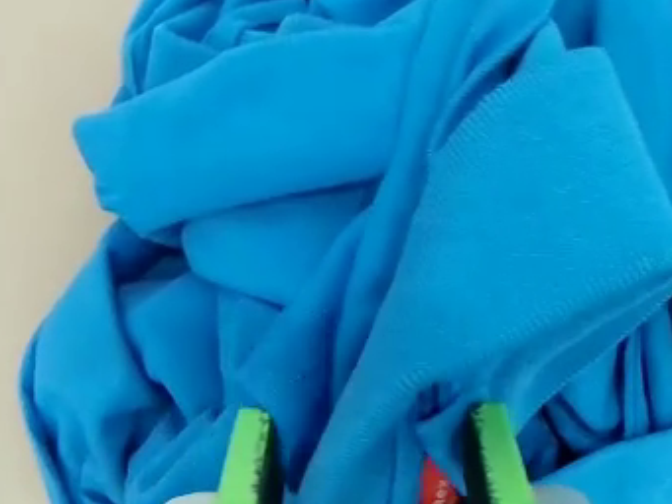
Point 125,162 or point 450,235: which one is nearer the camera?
point 450,235
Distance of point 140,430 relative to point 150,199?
I get 7 centimetres.
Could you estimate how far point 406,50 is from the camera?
About 16 centimetres.
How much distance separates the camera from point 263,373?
16 centimetres or so.
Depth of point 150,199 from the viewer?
17 centimetres.
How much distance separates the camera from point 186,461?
Close to 17 centimetres.
